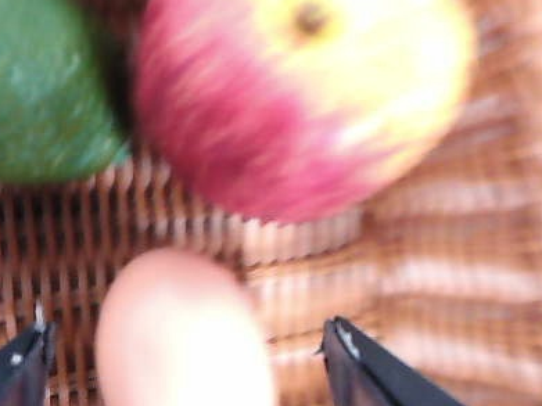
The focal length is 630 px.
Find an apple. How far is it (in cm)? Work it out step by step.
Position in the image: (308, 42)
Opposite edges: (143, 19), (463, 93)
Size in pixels = √((463 - 143)² + (93 - 19)²) = 328 px
True size ≈ 6.6 cm
Distance from the camera = focal length × true size / size in pixels = 630 × 6.6 / 328 = 12.7 cm
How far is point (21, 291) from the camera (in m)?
0.180
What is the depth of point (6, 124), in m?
0.135
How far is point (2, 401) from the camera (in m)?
0.096
